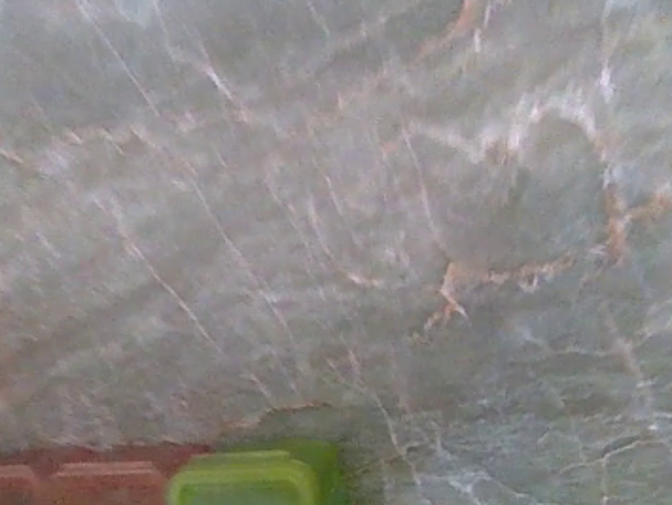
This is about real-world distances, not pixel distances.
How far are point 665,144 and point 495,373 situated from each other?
1.95 inches

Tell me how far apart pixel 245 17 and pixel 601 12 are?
67 millimetres

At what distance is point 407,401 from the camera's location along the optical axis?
0.14 meters

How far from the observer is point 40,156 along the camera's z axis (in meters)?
0.17

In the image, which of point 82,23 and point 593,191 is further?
point 82,23

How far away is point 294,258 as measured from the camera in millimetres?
150

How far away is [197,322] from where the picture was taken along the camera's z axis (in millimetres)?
156

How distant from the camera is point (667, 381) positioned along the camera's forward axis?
0.13 metres

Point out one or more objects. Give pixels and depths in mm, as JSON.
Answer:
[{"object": "grey marbled table", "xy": [334, 116], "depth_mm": 146}]

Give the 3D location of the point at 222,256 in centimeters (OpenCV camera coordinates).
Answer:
(-2.4, 0.1, 15.4)

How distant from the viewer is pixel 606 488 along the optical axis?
0.443 feet

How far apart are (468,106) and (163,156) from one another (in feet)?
0.21

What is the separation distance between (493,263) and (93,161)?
0.09 metres

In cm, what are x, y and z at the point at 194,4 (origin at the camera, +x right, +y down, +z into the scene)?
(-3.0, -5.1, 15.4)

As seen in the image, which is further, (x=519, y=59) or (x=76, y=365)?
(x=76, y=365)

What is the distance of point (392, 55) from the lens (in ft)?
0.47

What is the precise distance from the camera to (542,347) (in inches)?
5.40
